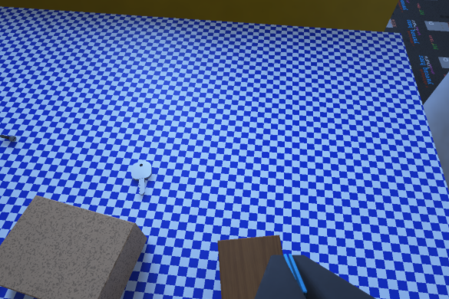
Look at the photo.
> Alignment to the bolt, two components please: lateral and vertical.
29.9 cm left; 3.6 cm up
> From the wrist camera, does the key at column 141, row 174 show up left or right of the gripper?
left
> If the end effector travels 9 cm straight along where it's pointed, does it stop short of the key at column 141, row 174?
yes
> Along the gripper's pointing direction, how far is the fingertip plane from the box at column 68, row 257?
11.7 cm
> Must the jaws be moved left so they line up with the cube at column 244, row 270?
yes
> Which is nearer to the fingertips of the gripper, the spot at pixel column 383, row 89 or the spot at pixel column 405, row 235?
the spot at pixel column 405, row 235
> How much more forward travel do the fingers need to be level with the cube at column 244, row 270?
10.2 cm
